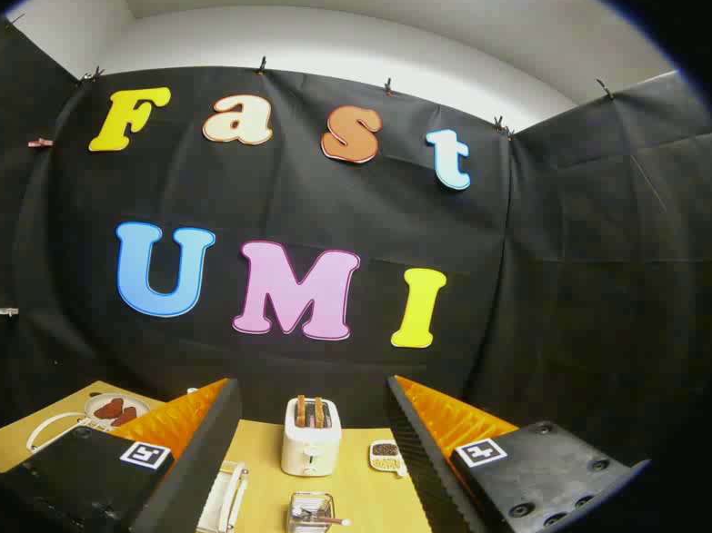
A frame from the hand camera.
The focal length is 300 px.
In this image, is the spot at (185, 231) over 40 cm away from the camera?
Yep
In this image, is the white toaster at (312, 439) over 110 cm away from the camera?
Nope
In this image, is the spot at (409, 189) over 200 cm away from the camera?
Nope
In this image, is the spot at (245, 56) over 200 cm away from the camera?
Nope
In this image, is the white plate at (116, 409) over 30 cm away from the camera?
Yep
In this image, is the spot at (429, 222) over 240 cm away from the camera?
Nope
